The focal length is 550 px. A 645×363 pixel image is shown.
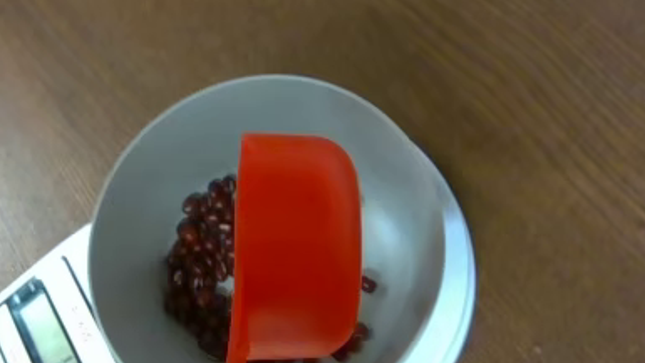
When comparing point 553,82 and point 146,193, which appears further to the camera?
point 553,82

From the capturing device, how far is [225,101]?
202 millimetres

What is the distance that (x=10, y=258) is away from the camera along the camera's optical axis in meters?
0.28

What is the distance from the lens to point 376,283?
212 mm

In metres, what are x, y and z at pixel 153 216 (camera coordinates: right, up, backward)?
(-0.067, -0.014, -0.207)

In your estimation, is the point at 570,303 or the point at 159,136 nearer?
the point at 159,136

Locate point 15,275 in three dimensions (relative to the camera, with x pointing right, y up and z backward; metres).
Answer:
(-0.168, -0.051, -0.275)

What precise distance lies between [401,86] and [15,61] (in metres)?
0.24

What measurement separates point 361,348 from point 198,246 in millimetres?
74

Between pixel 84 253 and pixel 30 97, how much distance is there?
0.12 metres

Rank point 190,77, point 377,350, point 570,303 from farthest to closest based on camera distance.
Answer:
point 190,77
point 570,303
point 377,350

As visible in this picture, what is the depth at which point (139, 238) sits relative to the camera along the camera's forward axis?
0.20m

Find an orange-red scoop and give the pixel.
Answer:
(299, 256)

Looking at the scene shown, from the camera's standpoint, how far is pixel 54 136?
0.991ft

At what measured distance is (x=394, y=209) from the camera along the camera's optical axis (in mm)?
215

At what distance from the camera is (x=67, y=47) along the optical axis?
0.32 meters

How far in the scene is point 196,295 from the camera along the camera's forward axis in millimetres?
209

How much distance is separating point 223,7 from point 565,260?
0.732 feet
